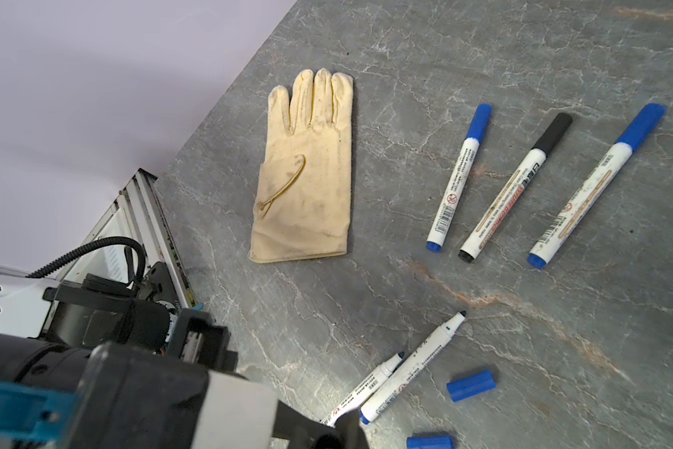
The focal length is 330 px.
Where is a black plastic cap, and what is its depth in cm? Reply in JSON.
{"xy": [545, 144], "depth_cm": 27.5}
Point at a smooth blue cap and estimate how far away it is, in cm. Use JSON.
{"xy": [648, 117], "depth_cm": 24.5}
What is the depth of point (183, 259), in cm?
49.2
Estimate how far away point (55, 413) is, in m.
0.075
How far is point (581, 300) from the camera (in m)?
0.245
